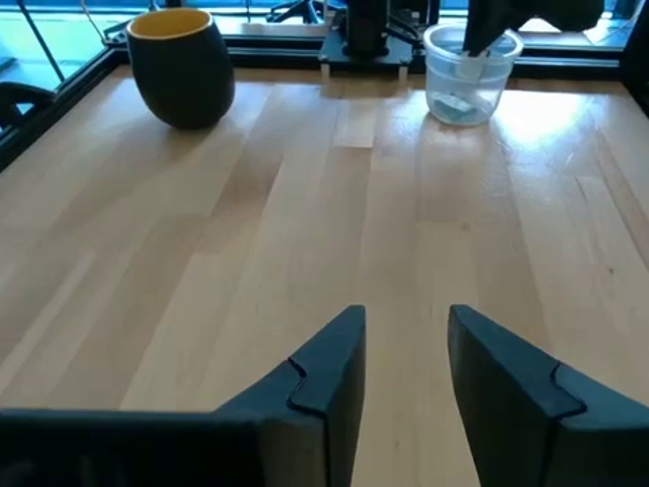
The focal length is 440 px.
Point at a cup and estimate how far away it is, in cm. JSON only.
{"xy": [179, 53], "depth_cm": 43.4}
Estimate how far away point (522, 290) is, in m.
0.34
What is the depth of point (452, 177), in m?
0.44
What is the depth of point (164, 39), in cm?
42.3
